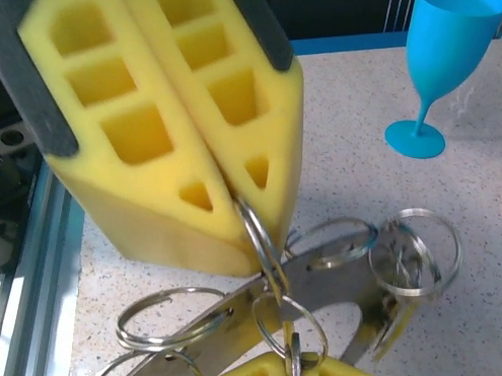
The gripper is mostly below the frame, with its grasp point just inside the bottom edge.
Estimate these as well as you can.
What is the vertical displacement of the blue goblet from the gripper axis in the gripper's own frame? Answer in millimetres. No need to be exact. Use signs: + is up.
+86
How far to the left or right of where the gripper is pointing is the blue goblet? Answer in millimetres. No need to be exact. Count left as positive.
-141
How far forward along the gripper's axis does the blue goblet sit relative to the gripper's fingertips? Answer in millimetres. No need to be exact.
320
